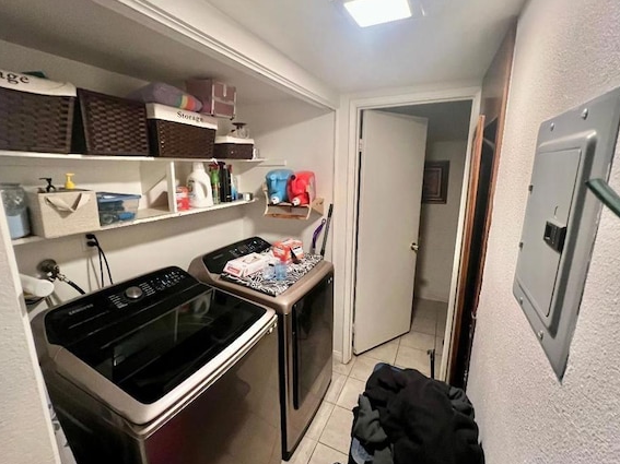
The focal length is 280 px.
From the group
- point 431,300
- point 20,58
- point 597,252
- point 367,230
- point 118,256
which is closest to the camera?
point 597,252

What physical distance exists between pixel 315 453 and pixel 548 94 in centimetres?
196

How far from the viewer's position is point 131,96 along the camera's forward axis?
126 centimetres

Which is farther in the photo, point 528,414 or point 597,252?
point 528,414

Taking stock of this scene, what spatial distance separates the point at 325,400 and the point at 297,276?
40.3 inches

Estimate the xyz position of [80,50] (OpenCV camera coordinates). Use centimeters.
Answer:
(-89, -70, 107)

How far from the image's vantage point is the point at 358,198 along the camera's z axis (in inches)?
82.1

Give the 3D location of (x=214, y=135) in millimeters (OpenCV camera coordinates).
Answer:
(-526, -532, 1547)

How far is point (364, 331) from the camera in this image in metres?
2.41

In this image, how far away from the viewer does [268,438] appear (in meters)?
1.37

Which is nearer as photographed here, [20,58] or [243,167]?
[20,58]

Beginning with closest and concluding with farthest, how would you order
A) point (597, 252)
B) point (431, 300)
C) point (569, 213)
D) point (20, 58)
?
point (597, 252), point (569, 213), point (20, 58), point (431, 300)

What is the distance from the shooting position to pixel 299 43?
1.14m

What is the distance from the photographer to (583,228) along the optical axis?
1.42 feet

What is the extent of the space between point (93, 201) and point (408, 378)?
1.37m

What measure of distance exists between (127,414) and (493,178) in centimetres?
144

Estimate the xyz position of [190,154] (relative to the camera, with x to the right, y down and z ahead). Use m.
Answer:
(-0.60, -0.39, 1.40)

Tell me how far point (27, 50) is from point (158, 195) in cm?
73

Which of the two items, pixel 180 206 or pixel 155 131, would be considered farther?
pixel 180 206

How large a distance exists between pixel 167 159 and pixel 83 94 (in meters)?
0.38

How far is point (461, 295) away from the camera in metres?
1.44

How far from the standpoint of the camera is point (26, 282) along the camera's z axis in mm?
949

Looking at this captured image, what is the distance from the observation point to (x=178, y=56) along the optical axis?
1.13 metres
